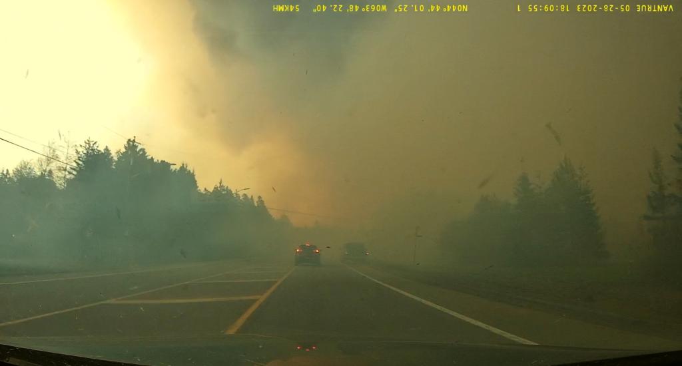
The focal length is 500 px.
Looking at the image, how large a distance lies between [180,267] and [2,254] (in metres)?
24.2

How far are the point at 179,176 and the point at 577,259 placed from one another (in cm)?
6029

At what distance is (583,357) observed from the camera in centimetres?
432

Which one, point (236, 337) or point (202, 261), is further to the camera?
point (202, 261)

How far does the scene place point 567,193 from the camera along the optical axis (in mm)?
75625

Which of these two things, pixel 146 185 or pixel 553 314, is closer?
pixel 553 314

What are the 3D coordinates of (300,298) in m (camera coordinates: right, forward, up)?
(-1.18, 14.33, -3.32)

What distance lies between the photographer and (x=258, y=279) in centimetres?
2294

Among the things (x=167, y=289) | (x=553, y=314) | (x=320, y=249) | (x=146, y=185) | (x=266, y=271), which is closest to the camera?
(x=553, y=314)

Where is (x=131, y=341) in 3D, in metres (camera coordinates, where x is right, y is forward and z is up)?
(-2.42, 5.76, -1.83)

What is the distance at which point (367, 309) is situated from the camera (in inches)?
467

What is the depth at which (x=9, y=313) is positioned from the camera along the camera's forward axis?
36.7 feet

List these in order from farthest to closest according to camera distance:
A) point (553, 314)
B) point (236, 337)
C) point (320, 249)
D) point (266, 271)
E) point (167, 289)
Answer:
point (320, 249), point (266, 271), point (167, 289), point (553, 314), point (236, 337)

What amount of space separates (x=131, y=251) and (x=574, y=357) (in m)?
43.6

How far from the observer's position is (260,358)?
4352 mm

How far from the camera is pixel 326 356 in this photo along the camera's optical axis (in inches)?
181

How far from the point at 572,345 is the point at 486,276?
21741mm

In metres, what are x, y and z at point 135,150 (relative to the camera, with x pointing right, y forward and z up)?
(-25.01, 60.69, 3.93)

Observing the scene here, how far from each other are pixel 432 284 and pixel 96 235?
39380mm

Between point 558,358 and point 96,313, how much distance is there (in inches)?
392

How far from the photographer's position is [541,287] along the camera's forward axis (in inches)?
766

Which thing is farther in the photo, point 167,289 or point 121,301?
point 167,289

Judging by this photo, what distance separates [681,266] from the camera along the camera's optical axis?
120 feet
